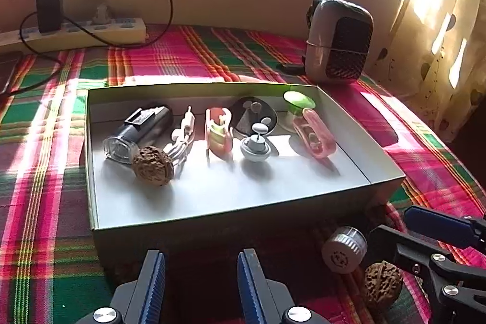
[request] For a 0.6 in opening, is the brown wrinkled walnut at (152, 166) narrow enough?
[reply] no
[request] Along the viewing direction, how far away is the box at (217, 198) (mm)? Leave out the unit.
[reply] 209
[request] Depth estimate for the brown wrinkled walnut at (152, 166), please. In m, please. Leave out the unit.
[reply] 0.191
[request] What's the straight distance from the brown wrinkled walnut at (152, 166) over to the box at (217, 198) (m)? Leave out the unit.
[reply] 0.051
